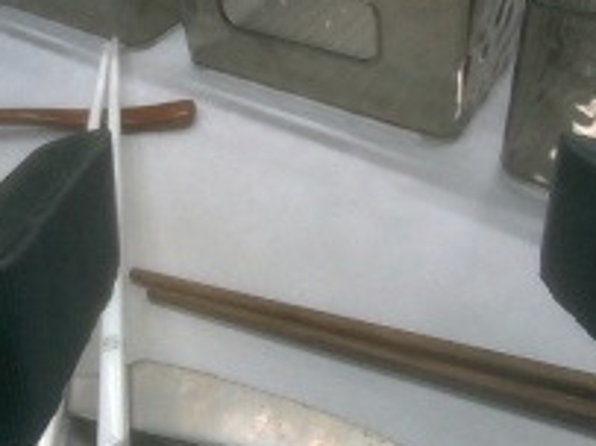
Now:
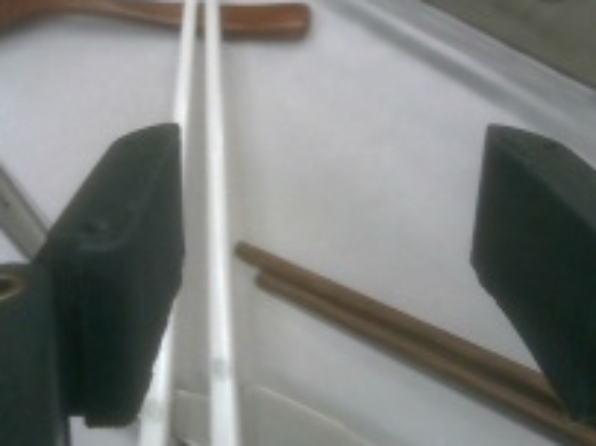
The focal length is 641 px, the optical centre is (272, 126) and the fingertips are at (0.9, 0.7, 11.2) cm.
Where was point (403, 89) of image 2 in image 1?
[272, 151]
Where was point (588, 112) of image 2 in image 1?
[417, 150]
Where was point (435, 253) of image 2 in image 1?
[302, 258]
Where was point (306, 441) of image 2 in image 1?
[185, 389]
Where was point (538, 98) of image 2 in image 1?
[378, 145]
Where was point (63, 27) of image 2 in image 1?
out of view
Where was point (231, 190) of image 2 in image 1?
[127, 233]
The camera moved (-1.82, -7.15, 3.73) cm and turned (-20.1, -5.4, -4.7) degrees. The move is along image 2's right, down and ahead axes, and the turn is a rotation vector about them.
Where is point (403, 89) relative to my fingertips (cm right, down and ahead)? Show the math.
Match in image 1: (272, 151)
Lens distortion: small
Corrected for the turn = (272, 151) rotated by (20.1, 5.4, 4.7) degrees = (342, -78)
Disparity in y = -78 − 89 = -167 px
Pixels from centre = -78 − 126 = -204 px
Depth = (focal length × move down − pixels from centre × move ahead) / disparity = (641 × (-7.15) − (-204) × 3.73) / (-167) = (-4583.15 − (-760.92)) / (-167) = -3822.23 / (-167) = 22.9 cm
Right of the camera = (x − centre x) × depth / focal length = (403 − 272) × 22.9 / 641 = 4.7 cm
Down from the camera = (y − centre y) × depth / focal length = (89 − 126) × 22.9 / 641 = -1.3 cm
From the fingertips = (right, down, depth) − fingertips = (4.7, -1.3, 22.9) − (0.9, 0.7, 11.2) = (3.8, -2.0, 11.7) cm
Between the fingers? no
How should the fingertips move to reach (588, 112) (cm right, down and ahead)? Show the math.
Match in image 1: (417, 150)
Lens distortion: small
Corrected for the turn = (417, 150) rotated by (20.1, 5.4, 4.7) degrees = (498, -68)
Disparity in y = -68 − 112 = -180 px
Pixels from centre = -68 − 126 = -194 px
Depth = (focal length × move down − pixels from centre × move ahead) / disparity = (641 × (-7.15) − (-194) × 3.73) / (-180) = (-4583.15 − (-723.62)) / (-180) = -3859.53 / (-180) = 21.4 cm
Right of the camera = (x − centre x) × depth / focal length = (588 − 272) × 21.4 / 641 = 10.5 cm
Down from the camera = (y − centre y) × depth / focal length = (112 − 126) × 21.4 / 641 = -0.5 cm
From the fingertips = (right, down, depth) − fingertips = (10.5, -0.5, 21.4) − (0.9, 0.7, 11.2) = (9.6, -1.2, 10.2) cm
Between the fingers? no
